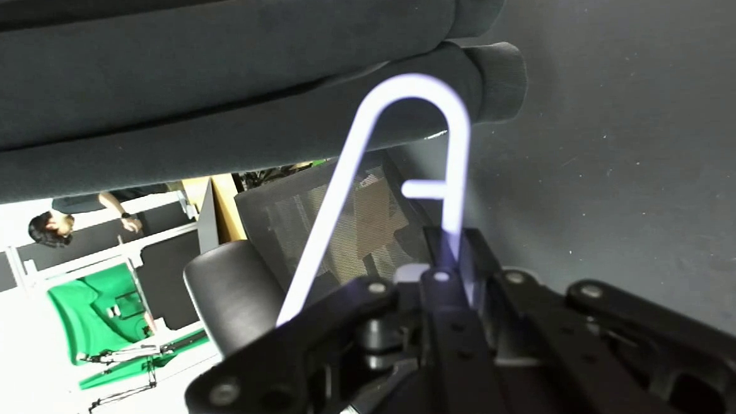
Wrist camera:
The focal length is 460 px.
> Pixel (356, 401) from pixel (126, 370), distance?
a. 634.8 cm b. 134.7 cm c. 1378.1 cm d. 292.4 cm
d
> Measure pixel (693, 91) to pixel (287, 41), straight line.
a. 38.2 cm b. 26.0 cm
a
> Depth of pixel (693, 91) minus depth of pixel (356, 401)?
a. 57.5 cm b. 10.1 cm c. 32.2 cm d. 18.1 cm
c
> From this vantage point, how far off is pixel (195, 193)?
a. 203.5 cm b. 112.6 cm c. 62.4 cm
a
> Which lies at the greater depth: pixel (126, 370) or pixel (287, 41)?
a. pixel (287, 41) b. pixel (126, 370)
b
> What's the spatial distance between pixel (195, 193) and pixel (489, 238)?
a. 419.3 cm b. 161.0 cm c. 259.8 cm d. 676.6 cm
b
